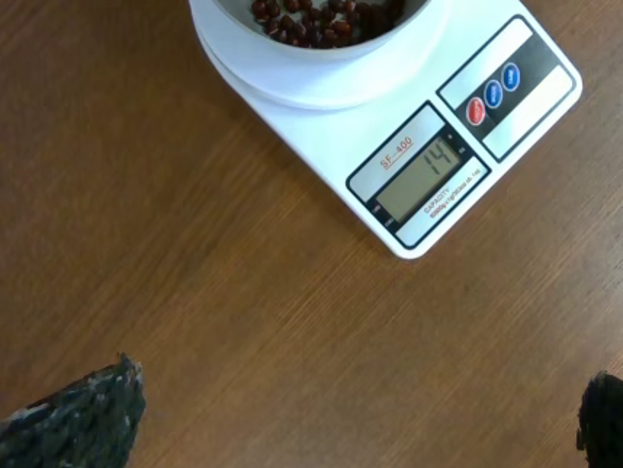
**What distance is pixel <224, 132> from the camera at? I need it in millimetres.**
294 millimetres

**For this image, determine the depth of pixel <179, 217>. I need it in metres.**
0.295 metres

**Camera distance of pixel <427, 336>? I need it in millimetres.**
283 millimetres

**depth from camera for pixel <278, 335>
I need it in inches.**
11.4 inches

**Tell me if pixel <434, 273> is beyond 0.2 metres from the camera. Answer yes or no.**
Yes

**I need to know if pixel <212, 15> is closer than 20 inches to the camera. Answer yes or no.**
Yes

